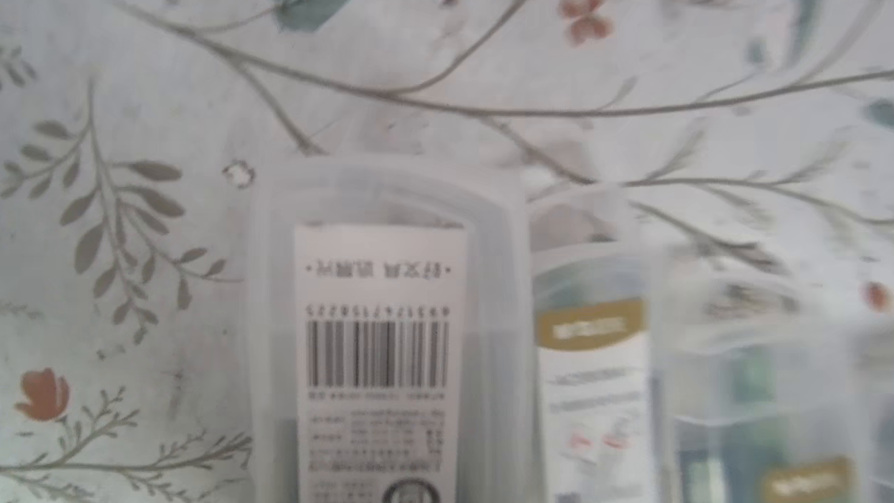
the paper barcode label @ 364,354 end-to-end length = 2.2 cm.
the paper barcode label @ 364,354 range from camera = 7.4 cm.
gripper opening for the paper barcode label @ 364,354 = 1.2 cm.
